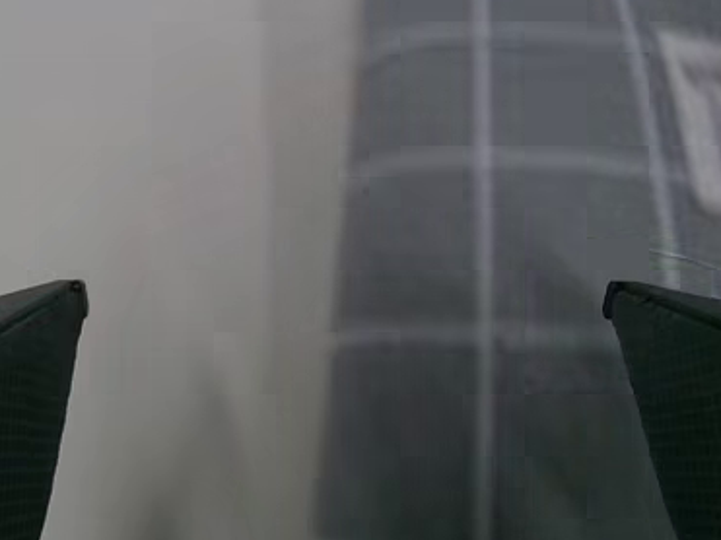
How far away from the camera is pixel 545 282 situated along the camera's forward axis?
133 millimetres

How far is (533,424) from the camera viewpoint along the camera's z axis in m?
0.121

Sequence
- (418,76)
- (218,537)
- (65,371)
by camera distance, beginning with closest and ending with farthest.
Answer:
(65,371)
(218,537)
(418,76)

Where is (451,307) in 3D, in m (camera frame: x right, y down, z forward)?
(0.015, 0.006, 0.132)

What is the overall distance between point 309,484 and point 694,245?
80 millimetres

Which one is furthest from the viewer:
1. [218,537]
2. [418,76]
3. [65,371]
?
[418,76]

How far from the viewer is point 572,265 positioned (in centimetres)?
13.6

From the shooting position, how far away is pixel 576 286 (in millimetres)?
134

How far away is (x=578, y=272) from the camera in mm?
135

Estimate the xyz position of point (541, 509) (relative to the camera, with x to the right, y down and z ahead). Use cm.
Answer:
(2.6, 3.4, 11.5)

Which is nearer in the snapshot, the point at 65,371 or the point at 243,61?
the point at 65,371

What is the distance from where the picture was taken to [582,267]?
13.6 cm

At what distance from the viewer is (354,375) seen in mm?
131

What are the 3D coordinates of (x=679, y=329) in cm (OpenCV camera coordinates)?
(3.6, 0.7, 9.1)

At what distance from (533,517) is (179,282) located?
85 mm

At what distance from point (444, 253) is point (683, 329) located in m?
0.053

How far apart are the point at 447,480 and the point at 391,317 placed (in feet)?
0.095

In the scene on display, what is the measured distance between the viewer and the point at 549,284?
0.437ft

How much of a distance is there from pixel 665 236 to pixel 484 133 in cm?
3.7

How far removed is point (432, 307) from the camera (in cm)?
13.2

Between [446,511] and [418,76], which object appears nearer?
[446,511]
